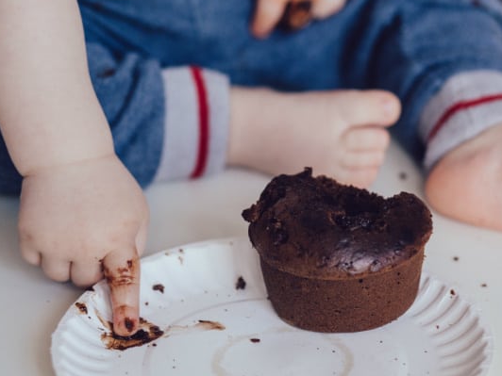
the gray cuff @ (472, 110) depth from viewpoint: 0.686 m
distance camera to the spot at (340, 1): 0.754 m
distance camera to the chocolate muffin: 0.525 m
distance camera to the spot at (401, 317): 0.560 m
